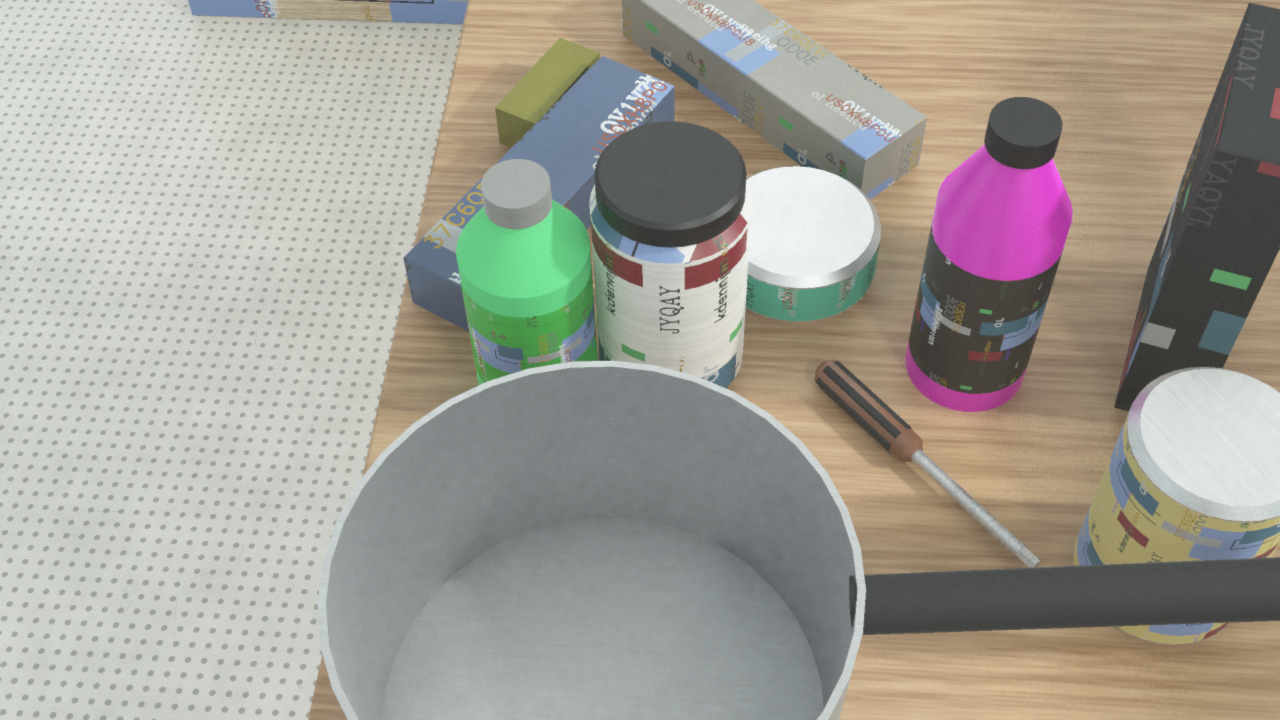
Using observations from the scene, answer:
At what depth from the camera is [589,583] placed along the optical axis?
669 mm

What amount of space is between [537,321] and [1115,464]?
256 mm

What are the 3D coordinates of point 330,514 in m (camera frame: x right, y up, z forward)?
(-0.320, -0.160, 1.537)

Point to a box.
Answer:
(1216,221)

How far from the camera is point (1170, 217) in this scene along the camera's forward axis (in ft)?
2.391

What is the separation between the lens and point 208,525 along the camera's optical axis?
1532 millimetres

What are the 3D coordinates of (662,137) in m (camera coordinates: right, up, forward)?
(0.010, 0.099, 0.661)

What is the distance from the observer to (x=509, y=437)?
2.062ft

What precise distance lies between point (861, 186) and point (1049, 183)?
180 millimetres

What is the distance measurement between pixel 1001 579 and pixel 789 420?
8.25 inches

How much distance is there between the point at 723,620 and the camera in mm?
657

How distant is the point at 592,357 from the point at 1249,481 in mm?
303

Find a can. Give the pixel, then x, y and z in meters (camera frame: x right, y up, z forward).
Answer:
[809, 244], at (0.086, 0.058, 0.751)

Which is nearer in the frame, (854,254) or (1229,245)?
(1229,245)

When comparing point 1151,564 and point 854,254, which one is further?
point 854,254

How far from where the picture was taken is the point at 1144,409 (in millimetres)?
593

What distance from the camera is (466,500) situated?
644 millimetres

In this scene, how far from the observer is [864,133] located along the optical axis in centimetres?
79.5

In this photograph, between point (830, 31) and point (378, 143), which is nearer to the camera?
point (830, 31)
